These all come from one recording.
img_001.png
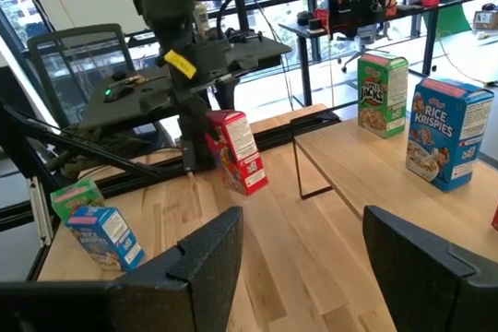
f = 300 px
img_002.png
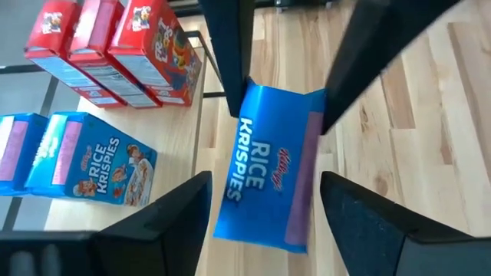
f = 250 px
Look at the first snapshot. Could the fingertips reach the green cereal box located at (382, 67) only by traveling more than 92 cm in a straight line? no
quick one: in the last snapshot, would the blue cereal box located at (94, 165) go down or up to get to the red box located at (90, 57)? up
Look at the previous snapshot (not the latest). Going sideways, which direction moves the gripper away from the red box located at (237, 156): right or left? right
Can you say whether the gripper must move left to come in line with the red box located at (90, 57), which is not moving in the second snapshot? yes
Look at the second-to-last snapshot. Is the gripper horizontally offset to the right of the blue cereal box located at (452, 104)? no
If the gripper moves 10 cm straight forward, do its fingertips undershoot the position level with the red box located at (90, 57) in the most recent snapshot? yes
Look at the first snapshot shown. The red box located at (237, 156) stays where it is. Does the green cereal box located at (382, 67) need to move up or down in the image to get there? down
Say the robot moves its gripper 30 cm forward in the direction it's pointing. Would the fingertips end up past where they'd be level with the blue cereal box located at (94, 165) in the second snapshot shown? yes
